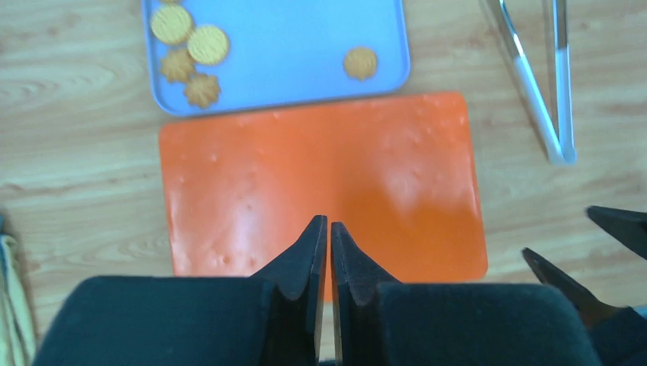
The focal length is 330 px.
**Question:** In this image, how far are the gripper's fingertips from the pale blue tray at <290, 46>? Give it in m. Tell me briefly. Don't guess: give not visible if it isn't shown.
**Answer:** The separation between the fingertips and the pale blue tray at <290, 46> measures 0.321 meters.

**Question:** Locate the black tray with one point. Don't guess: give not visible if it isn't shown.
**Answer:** not visible

